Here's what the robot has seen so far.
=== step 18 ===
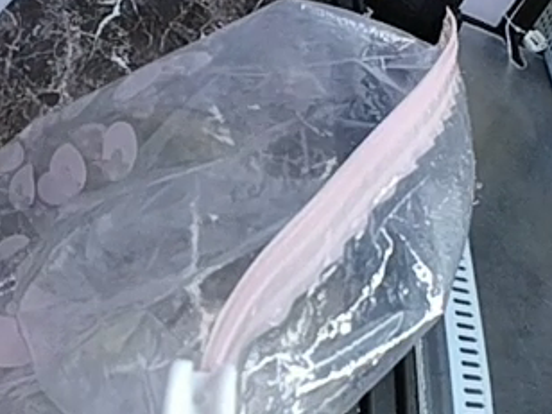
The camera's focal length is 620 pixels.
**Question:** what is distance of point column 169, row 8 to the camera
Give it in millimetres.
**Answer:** roughly 558 millimeters

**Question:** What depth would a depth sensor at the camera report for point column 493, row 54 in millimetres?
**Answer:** roughly 757 millimeters

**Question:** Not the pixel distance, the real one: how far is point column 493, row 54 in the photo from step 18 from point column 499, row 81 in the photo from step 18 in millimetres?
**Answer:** roughly 61 millimeters

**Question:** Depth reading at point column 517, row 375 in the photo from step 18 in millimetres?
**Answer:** roughly 458 millimeters

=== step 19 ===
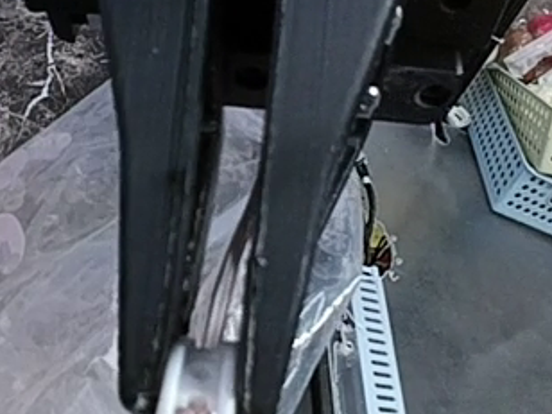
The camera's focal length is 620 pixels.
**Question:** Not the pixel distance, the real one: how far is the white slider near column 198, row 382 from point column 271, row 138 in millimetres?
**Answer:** roughly 33 millimeters

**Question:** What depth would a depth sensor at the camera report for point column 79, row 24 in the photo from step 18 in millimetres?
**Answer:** roughly 498 millimeters

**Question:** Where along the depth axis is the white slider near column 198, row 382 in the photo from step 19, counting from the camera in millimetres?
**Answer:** roughly 78 millimeters

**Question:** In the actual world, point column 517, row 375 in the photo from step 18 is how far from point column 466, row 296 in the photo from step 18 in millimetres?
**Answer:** roughly 78 millimeters

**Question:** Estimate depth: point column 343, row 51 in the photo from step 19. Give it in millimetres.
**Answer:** roughly 76 millimeters

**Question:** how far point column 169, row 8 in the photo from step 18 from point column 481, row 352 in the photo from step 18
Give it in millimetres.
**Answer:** roughly 413 millimeters

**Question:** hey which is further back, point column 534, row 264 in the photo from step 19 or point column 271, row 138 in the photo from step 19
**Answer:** point column 534, row 264 in the photo from step 19

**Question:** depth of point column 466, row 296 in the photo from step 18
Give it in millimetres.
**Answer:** roughly 486 millimeters

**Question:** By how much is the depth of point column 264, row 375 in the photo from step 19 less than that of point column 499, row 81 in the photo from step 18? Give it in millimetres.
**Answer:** 642 millimeters

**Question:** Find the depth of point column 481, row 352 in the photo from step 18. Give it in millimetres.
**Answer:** roughly 457 millimeters

